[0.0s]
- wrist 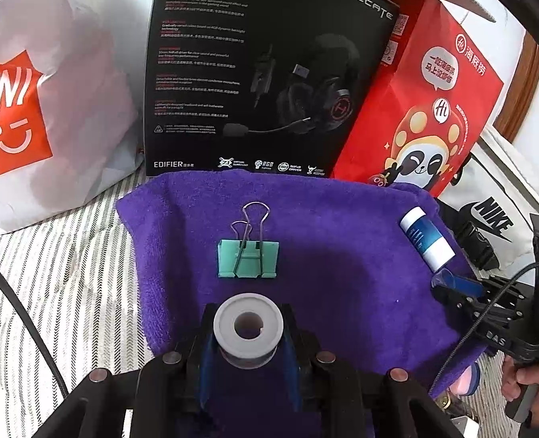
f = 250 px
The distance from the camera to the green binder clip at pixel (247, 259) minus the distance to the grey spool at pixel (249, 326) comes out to 68 millimeters.
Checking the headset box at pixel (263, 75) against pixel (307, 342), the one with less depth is pixel (307, 342).
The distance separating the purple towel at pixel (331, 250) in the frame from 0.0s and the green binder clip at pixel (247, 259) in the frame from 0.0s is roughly 85 millimeters.
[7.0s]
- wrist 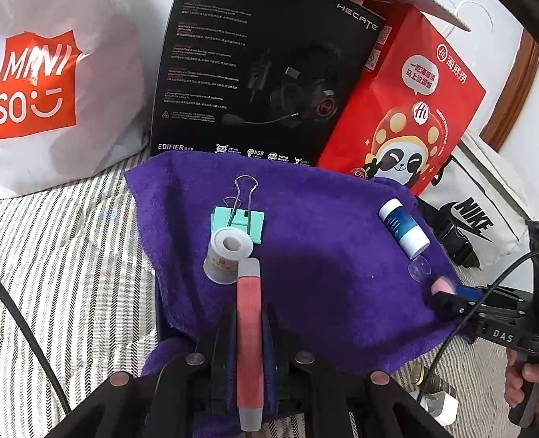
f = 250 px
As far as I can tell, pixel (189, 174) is 209 millimeters from the camera.
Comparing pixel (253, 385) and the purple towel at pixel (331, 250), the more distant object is the purple towel at pixel (331, 250).
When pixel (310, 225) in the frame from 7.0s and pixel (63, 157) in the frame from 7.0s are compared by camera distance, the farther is pixel (310, 225) in the frame from 7.0s.
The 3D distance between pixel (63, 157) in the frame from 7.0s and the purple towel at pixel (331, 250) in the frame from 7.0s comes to 263 millimeters.
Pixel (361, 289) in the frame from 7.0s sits 210 millimeters from the camera.
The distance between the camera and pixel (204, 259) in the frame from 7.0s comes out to 175 millimeters.
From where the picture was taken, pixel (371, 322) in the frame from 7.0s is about 187 millimeters away.
